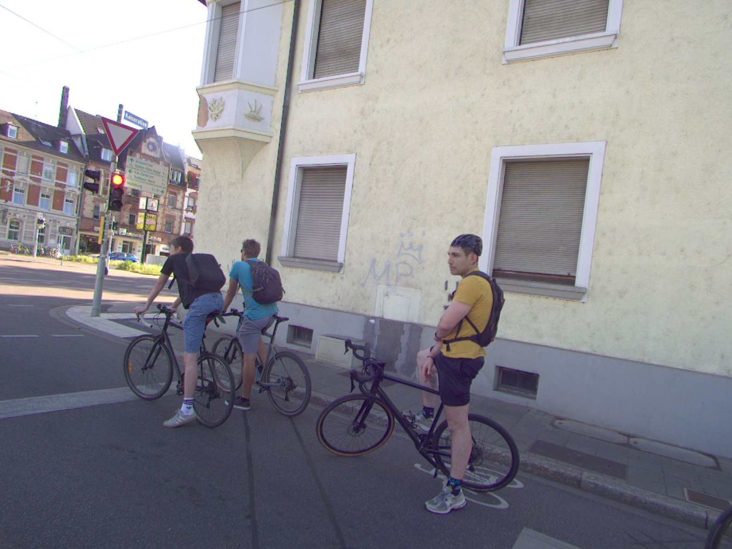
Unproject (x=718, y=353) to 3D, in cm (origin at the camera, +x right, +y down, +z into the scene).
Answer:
(415, 90, 526)

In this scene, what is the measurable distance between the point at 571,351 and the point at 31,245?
60340 millimetres

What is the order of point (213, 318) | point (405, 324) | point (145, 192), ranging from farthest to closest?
point (145, 192), point (405, 324), point (213, 318)

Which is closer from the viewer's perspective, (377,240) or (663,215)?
(663,215)

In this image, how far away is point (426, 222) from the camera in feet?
24.2

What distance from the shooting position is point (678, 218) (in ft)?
18.3

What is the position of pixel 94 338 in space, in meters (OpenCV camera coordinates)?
(-4.77, 1.09, 7.94)

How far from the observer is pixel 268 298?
4933mm

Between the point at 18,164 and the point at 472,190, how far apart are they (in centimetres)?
5886

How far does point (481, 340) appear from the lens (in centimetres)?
326

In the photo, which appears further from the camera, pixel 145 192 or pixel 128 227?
pixel 128 227

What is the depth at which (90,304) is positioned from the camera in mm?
12332

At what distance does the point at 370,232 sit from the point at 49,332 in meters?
5.89

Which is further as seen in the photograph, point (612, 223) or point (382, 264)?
point (382, 264)

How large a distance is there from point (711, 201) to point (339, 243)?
5.49 m

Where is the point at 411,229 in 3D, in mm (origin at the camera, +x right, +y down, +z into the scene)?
(761, -707, 7479)

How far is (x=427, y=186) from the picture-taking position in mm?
7387

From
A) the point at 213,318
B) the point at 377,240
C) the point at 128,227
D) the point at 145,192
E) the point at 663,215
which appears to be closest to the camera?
the point at 213,318

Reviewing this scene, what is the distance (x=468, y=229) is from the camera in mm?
6960

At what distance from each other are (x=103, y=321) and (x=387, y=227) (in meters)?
6.53

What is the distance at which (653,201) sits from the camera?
574 centimetres

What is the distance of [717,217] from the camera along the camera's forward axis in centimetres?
538

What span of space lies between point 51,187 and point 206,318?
195 feet
